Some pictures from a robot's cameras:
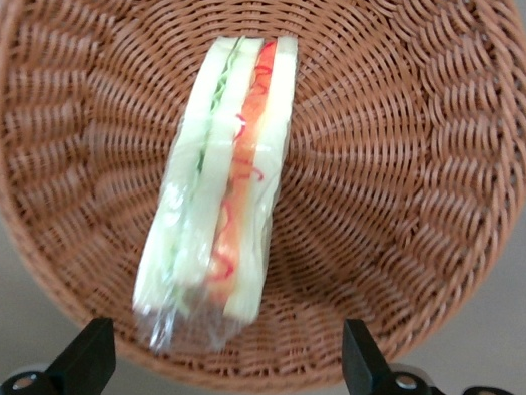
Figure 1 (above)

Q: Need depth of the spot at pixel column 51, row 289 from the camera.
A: Roughly 230 millimetres
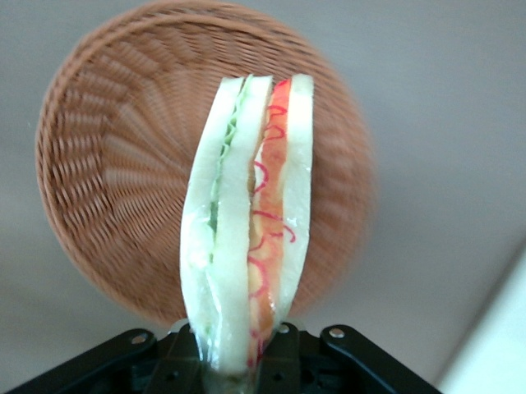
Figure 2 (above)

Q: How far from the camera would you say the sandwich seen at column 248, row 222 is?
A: Roughly 119 millimetres
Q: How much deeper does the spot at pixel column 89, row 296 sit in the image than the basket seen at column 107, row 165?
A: Roughly 59 millimetres
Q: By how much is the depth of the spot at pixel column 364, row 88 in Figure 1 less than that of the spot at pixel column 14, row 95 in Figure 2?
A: 85 millimetres
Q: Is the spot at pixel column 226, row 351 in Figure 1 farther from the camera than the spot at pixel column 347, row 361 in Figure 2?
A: Yes
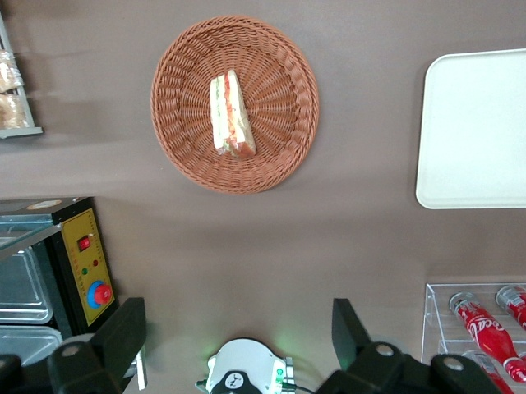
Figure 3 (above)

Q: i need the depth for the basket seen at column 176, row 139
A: Roughly 591 millimetres
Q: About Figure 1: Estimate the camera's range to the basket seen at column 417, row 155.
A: Roughly 235 millimetres
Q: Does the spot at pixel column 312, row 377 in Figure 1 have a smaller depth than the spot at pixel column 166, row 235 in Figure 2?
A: Yes
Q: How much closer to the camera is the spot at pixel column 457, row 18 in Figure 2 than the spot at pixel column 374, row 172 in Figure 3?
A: 324 millimetres
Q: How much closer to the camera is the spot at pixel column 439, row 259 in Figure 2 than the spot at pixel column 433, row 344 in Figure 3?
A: 357 millimetres
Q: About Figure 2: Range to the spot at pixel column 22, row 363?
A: Roughly 410 millimetres
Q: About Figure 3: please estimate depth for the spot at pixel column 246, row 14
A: Roughly 538 millimetres
